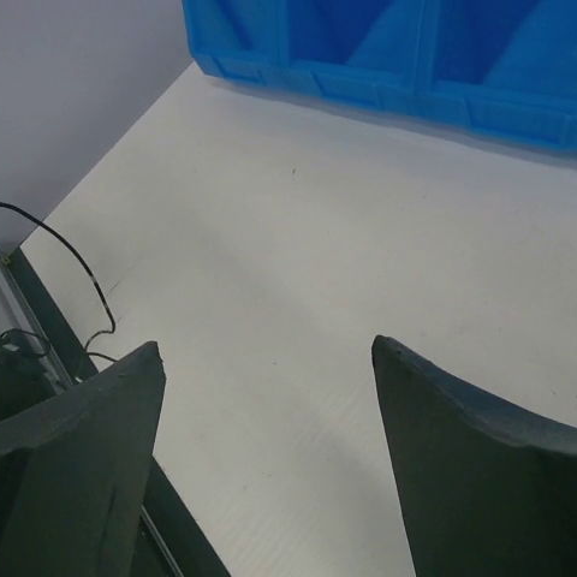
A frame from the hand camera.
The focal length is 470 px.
Would moving the gripper 20 cm in its pointing direction leave it still before the blue bin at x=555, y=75?
1. Yes
2. No
-> 1. Yes
State the lateral offset of the blue bin with respect to the gripper tips.
1. left 23.0 cm
2. right 23.0 cm
-> 2. right 23.0 cm
